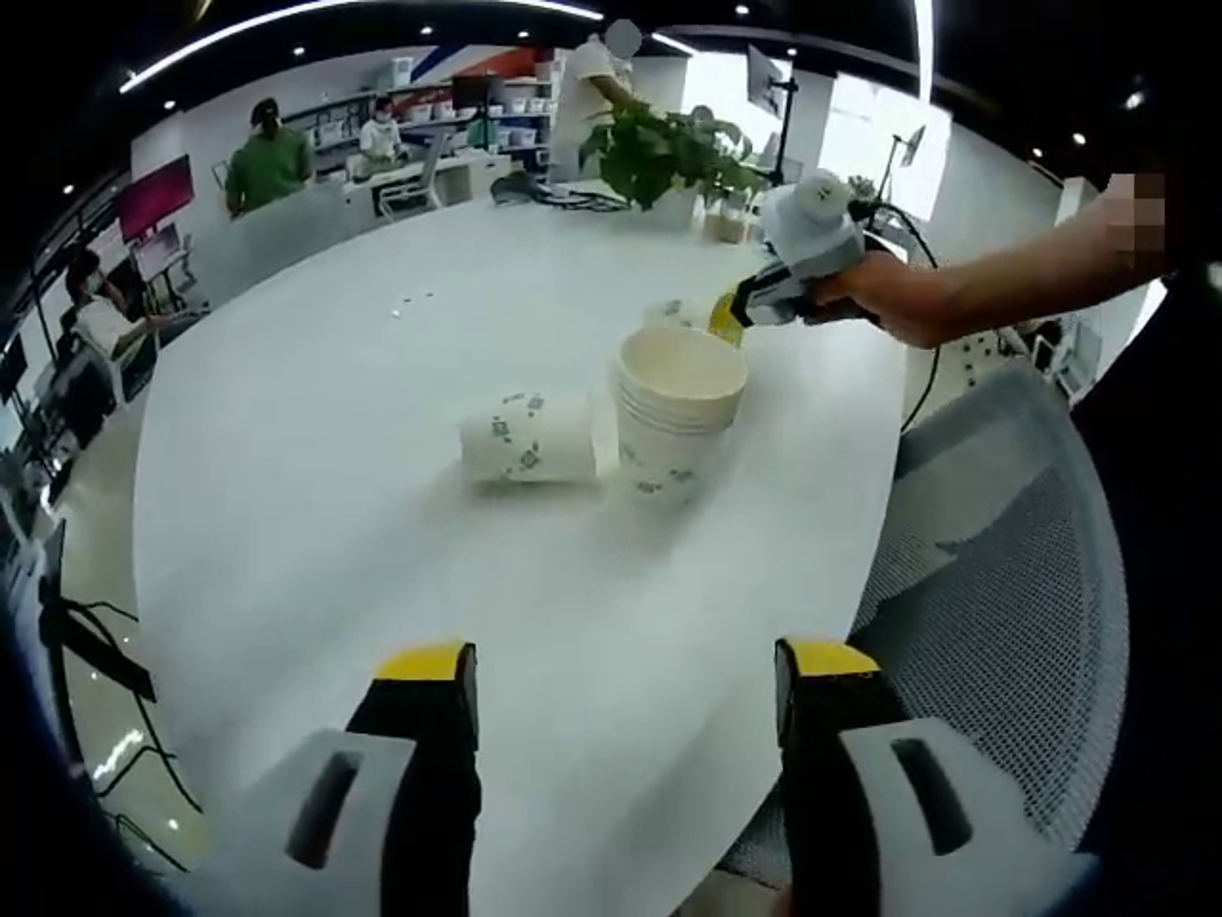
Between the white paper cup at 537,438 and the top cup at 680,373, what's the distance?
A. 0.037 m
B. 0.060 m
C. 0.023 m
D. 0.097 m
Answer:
D
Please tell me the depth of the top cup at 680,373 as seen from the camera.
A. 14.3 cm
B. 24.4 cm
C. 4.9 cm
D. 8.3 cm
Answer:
B
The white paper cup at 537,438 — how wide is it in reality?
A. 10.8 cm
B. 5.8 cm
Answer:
B
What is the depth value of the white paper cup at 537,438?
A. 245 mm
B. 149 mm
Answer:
A
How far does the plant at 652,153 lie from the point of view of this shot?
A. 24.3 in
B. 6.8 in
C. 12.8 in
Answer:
A
